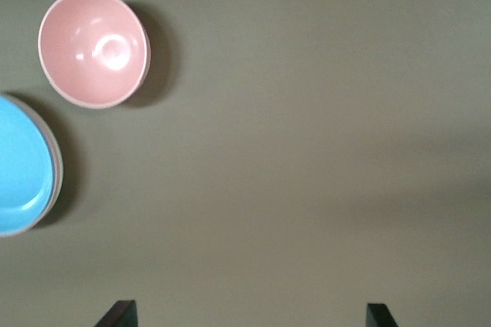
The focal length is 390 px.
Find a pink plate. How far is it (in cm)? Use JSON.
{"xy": [94, 43], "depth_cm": 50.1}
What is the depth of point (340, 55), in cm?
49.1
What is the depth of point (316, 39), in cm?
49.0
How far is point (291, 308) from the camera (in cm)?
56.8
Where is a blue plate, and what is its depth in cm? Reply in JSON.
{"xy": [4, 159], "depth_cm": 53.6}
